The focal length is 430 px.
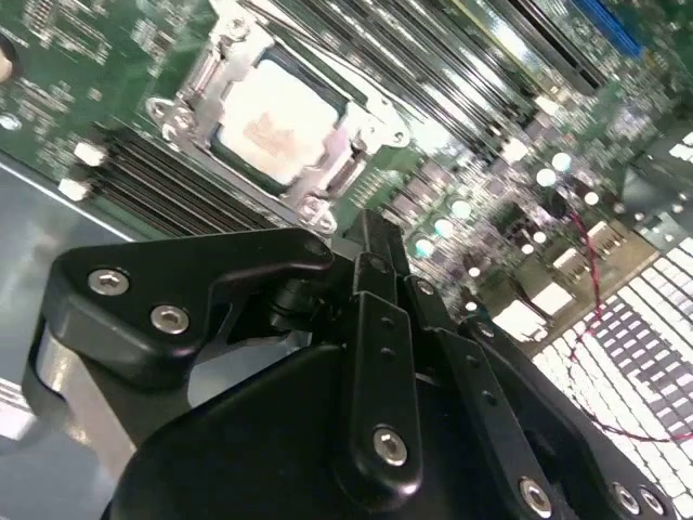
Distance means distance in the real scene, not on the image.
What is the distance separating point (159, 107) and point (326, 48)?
0.081 meters

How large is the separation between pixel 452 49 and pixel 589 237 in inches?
4.39

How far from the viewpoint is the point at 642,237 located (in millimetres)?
197

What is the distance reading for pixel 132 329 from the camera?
0.065 meters

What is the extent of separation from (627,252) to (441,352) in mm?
155

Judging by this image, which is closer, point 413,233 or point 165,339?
point 165,339

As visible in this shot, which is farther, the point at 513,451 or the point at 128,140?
the point at 128,140

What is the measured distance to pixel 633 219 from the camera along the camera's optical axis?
0.202m

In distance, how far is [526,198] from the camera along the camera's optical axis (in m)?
0.215

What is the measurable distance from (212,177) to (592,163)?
184 millimetres

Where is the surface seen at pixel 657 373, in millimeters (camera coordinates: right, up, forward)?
(118, -44, 160)

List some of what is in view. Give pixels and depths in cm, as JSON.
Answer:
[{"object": "cpu", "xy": [275, 120], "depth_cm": 18.9}]

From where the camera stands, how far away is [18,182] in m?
0.201

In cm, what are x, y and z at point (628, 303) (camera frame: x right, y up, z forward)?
(12.5, -2.0, 18.7)

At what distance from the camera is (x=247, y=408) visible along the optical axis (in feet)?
0.218

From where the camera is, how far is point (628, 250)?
0.201 metres

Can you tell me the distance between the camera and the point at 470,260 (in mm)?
226
